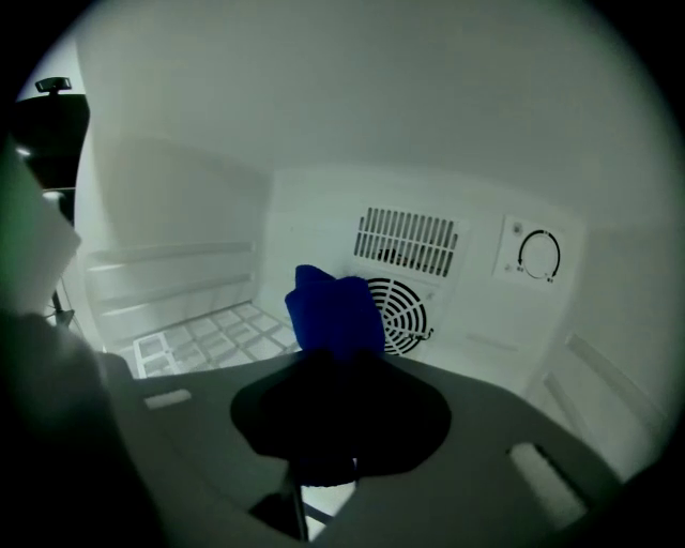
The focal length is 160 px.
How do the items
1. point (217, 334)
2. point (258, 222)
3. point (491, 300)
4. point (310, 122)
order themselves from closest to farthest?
point (310, 122) → point (491, 300) → point (217, 334) → point (258, 222)

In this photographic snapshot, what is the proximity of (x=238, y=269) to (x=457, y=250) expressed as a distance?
0.775ft

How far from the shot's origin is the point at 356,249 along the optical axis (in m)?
0.150

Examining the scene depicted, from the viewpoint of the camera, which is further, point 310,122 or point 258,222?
point 258,222

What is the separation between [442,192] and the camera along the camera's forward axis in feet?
0.363

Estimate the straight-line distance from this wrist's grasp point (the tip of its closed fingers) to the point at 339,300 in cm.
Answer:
3.3

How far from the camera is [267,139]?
10.6 centimetres

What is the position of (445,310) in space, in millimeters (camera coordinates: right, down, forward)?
(85, 34, 123)

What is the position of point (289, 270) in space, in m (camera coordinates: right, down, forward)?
(-0.068, -0.001, 0.189)

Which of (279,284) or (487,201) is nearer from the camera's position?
(487,201)

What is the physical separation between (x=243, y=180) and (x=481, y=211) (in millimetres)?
236

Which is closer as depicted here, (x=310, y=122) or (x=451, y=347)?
(x=310, y=122)

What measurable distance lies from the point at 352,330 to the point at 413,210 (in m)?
0.105

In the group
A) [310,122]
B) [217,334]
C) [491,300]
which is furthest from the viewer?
[217,334]

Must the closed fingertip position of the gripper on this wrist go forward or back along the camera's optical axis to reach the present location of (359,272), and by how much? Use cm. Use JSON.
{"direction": "forward", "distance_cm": 4.4}

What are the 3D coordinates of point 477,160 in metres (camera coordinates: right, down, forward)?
(0.090, -0.076, 0.078)

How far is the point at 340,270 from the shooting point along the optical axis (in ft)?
0.524

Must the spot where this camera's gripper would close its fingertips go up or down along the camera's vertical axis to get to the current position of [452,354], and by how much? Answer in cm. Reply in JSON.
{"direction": "down", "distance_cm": 2.5}

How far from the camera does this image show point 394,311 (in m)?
0.136

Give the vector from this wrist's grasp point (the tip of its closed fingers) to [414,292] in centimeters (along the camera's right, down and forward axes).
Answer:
(6.6, -3.4, 2.4)

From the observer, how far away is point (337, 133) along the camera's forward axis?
9.5cm

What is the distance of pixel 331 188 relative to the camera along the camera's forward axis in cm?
15.2

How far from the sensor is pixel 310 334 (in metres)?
0.103

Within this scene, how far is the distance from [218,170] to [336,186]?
0.409ft

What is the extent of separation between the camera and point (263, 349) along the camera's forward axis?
14.0 cm

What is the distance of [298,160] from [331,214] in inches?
2.73

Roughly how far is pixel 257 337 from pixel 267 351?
26 millimetres
